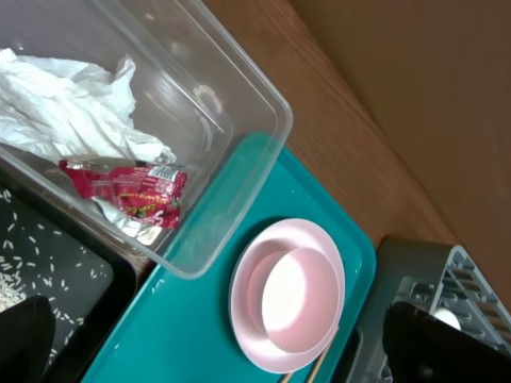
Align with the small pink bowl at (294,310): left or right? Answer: Right.
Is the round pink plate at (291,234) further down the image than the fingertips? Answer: No.
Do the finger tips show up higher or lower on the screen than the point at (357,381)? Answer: Higher.
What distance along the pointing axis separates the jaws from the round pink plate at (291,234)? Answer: 29.7 centimeters.
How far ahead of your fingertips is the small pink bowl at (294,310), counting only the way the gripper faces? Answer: 26.2 centimeters.
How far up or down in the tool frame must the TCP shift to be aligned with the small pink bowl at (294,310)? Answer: Down by 25.9 centimeters.
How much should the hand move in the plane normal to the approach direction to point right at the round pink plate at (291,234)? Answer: Right by 8.8 centimeters; down by 16.6 centimeters.
